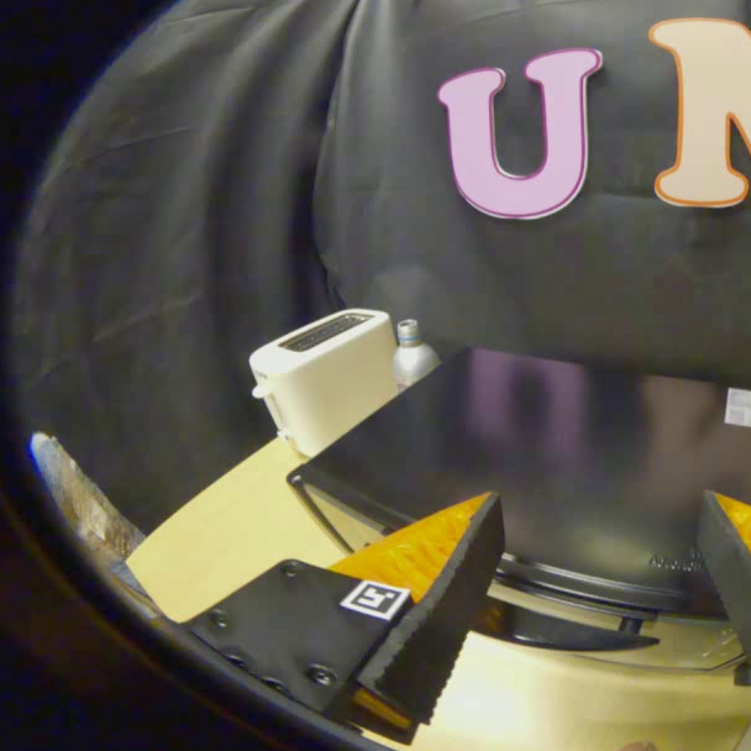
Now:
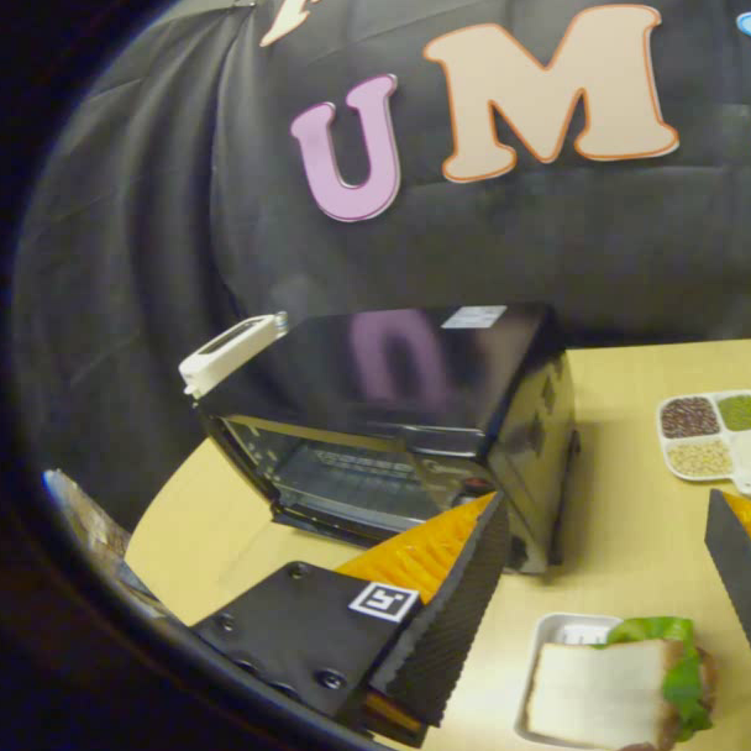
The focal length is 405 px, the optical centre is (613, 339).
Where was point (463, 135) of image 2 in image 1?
[689, 146]
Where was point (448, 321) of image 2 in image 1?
[737, 414]
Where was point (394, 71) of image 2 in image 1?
[599, 47]
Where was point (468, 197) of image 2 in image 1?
[668, 221]
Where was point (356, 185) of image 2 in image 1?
[519, 176]
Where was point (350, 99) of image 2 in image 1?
[531, 70]
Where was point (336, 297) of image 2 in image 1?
[463, 304]
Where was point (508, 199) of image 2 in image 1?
[718, 235]
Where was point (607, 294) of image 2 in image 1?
out of view
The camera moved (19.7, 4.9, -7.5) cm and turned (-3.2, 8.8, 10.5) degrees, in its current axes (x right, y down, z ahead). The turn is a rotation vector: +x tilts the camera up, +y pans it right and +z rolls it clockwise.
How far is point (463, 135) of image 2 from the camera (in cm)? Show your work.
In image 1: (689, 146)
Lens distortion: too large to triangulate
Depth by eye ≈ 52.3 cm
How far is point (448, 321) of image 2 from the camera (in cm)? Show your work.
In image 1: (737, 414)
Lens distortion: too large to triangulate
Depth by eye ≈ 34.3 cm
